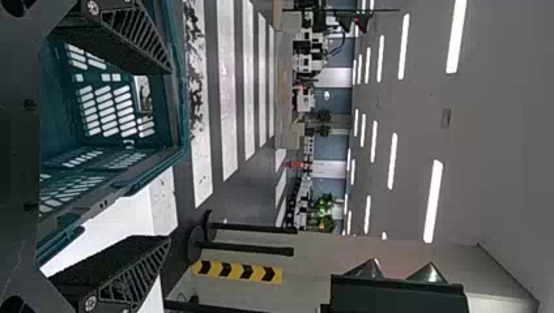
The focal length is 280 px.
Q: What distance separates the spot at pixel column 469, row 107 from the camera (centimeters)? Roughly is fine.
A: Roughly 311cm from the viewpoint.
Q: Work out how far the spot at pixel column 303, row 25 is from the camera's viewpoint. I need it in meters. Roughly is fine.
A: 8.19m from the camera.
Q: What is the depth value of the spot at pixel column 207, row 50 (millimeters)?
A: That's 2598mm.
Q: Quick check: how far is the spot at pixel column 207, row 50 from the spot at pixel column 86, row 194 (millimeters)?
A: Best guess: 2604mm.
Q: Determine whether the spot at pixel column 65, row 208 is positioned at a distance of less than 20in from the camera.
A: Yes
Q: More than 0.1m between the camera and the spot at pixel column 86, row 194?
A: Yes
